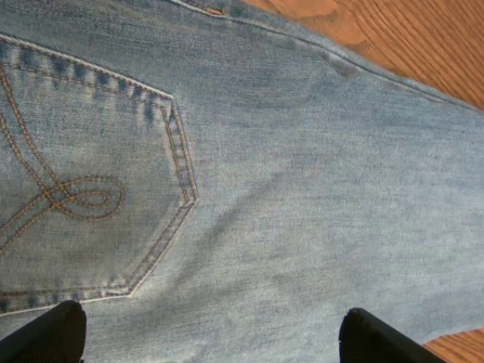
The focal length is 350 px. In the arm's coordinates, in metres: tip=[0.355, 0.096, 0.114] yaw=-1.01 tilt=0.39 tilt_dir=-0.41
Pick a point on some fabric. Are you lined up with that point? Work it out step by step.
Fabric: pixel (151, 160)
Spot straight below the gripper: (145, 205)
Gap right in the picture ≈ 0.003 m
Gap up in the picture ≈ 0.026 m
Picture right, in the arm's axes = (cos(yaw), sin(yaw)) = (cos(-1.01), sin(-1.01)) = (0.532, -0.847)
Picture up, in the arm's axes = (-sin(yaw), cos(yaw)) = (0.847, 0.532)
Move = gap right × picture right + gap up × picture up = 0.003 × (0.532, -0.847) + 0.026 × (0.847, 0.532) = (0.024, 0.011) m
Goal = tip + move = (0.355, 0.096) + (0.024, 0.011) = (0.379, 0.107) m
Length of the move = √(0.024² + 0.011²) = 0.026 m
Lined up (within 0.02 m)? 0.026 ≥ 0.02, so no
